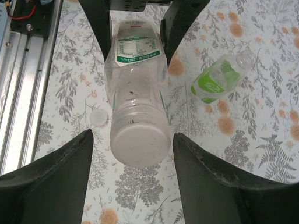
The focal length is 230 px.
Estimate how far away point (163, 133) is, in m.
0.143
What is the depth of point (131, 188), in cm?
41.5
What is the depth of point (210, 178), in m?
0.077
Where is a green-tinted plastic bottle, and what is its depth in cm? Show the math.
Pixel: (216, 77)
Opposite edges: (213, 63), (234, 88)
Apparent size = √((234 - 213)² + (88 - 63)²) = 33 px
Actual size ≈ 5.7 cm
Depth = focal length × actual size / apparent size = 230 × 5.7 / 33 = 39.7 cm
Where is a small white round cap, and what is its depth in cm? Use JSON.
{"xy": [99, 117], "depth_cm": 43.7}
